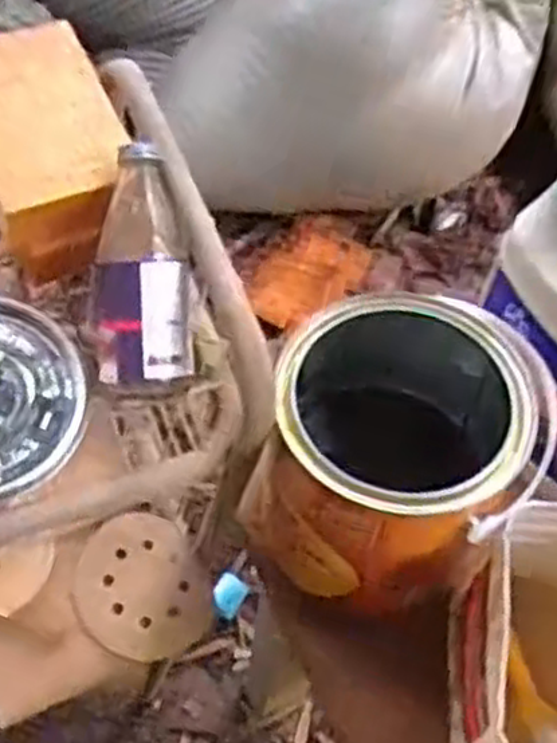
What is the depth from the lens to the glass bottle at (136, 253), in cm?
63.6
